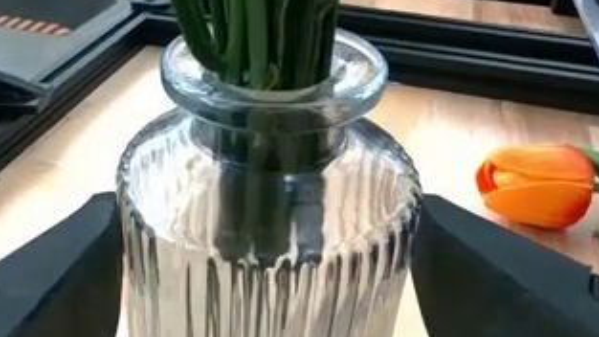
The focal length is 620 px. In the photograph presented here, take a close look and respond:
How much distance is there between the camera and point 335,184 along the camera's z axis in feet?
0.318

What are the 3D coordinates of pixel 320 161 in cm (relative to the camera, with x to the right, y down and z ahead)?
(0.3, -0.1, 9.5)

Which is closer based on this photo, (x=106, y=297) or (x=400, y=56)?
(x=106, y=297)

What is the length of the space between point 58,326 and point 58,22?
272.7 cm

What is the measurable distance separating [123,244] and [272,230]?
2.5cm

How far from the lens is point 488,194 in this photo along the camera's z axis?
0.274m

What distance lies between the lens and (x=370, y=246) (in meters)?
0.097

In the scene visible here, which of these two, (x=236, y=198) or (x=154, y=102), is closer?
(x=236, y=198)

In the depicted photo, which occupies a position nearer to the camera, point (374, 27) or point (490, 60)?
point (490, 60)

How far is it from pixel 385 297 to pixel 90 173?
211 millimetres

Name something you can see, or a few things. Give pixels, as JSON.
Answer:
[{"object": "ribbed glass vase", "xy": [263, 240]}]

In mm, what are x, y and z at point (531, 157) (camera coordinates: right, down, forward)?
(94, -5, 270)

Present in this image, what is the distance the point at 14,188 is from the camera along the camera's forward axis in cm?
27.0

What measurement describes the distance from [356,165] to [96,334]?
0.046 m

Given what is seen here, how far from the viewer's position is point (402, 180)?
0.341 ft

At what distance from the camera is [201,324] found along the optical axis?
10.0cm

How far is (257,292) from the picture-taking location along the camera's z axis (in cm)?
9.5

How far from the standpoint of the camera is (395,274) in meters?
0.106
